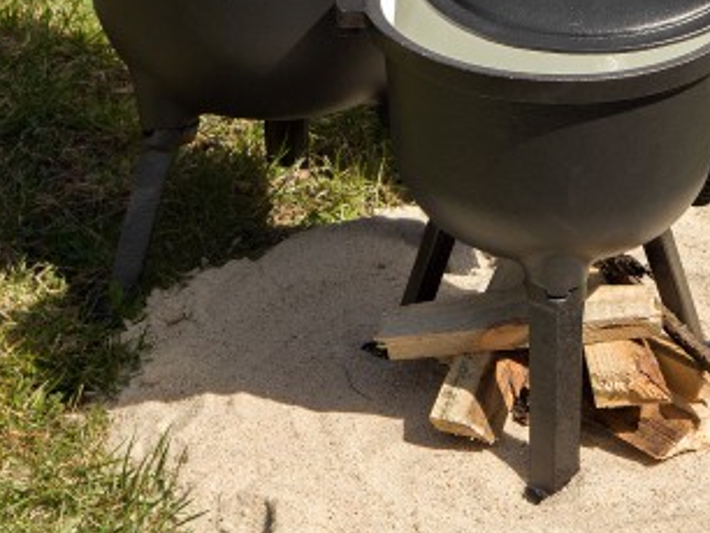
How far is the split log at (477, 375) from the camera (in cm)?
297.9
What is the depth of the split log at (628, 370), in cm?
295.1
